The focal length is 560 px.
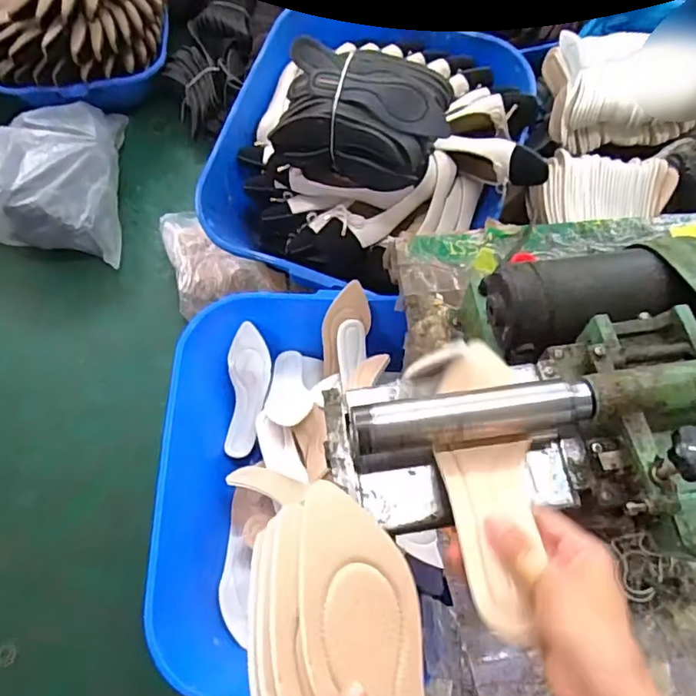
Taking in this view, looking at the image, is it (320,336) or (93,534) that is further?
(93,534)

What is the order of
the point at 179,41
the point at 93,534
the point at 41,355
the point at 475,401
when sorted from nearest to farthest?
the point at 475,401, the point at 93,534, the point at 41,355, the point at 179,41

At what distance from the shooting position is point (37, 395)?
1383 mm

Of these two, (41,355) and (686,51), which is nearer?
(686,51)

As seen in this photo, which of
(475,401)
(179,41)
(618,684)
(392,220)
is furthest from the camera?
(179,41)

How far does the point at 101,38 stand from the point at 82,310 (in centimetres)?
75.0

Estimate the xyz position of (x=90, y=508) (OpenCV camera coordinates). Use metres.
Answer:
(-0.599, 0.374, 1.295)

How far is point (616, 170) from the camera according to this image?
100.8 cm

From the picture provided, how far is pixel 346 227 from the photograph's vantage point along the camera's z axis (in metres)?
0.943

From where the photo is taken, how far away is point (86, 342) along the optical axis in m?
1.421

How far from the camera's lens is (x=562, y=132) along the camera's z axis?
112.9cm

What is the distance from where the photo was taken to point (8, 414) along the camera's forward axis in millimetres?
1363

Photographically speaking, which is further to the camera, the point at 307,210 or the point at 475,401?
the point at 307,210

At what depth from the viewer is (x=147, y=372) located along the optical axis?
1441 mm

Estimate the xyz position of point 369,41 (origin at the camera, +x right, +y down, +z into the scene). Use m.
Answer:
(0.044, -0.615, 1.120)

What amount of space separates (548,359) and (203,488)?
0.594 m

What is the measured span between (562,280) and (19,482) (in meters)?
1.310

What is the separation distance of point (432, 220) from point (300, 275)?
25.0 cm

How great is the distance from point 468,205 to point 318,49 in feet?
1.221

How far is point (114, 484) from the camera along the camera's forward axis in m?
1.326

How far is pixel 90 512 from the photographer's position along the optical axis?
129.1 centimetres

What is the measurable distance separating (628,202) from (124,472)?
4.036 feet

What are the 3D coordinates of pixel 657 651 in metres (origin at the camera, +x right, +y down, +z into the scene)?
(0.320, 0.314, 0.576)
